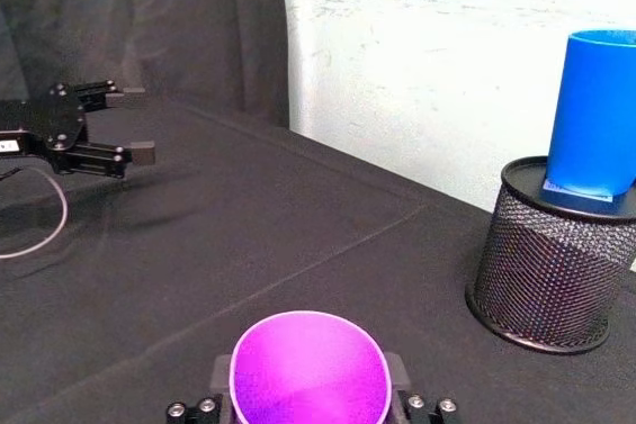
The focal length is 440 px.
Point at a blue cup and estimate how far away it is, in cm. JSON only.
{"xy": [592, 155], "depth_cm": 24.2}
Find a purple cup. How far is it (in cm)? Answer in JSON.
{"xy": [310, 379], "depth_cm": 17.1}
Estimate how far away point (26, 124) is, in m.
0.334
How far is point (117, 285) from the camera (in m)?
0.344
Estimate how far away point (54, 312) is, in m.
0.318
